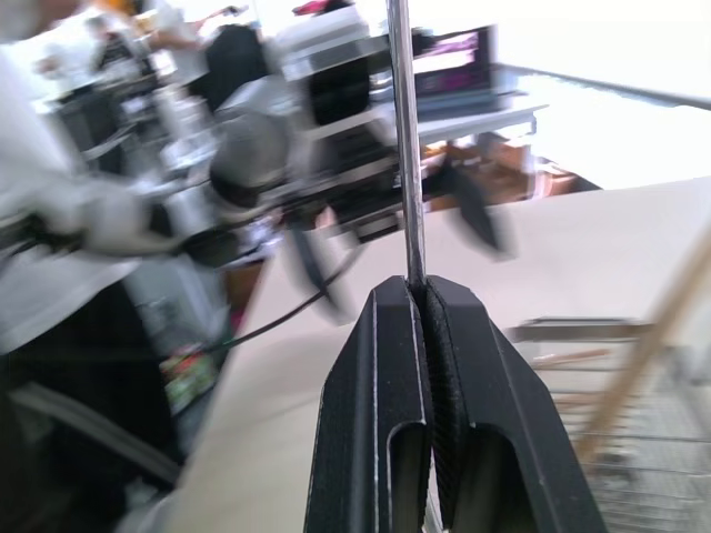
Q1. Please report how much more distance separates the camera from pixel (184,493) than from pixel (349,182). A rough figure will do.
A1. About 113 mm.

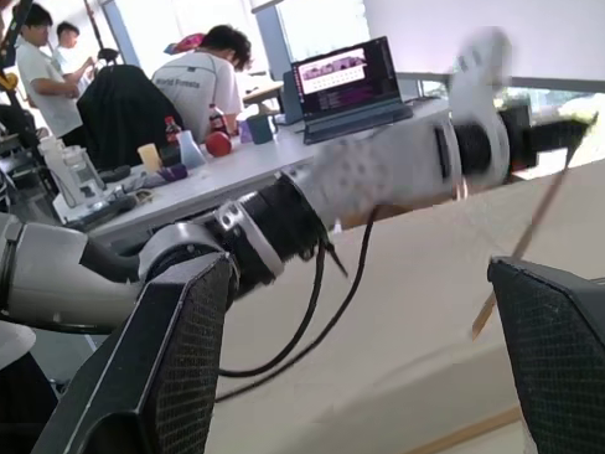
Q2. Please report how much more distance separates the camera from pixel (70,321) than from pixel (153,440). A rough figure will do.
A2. About 270 mm.

